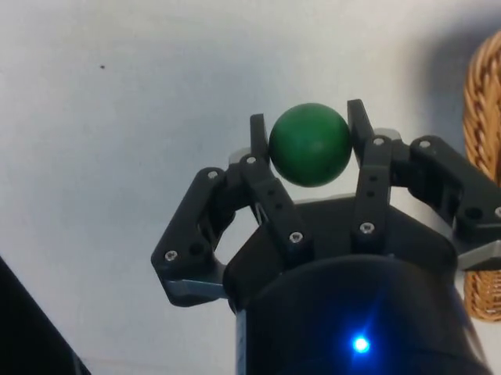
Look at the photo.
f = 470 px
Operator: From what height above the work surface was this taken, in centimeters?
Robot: Roughly 30.7 cm
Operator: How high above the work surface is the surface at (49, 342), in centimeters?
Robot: Roughly 0.0 cm
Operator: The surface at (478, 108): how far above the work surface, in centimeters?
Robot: Roughly 6.0 cm
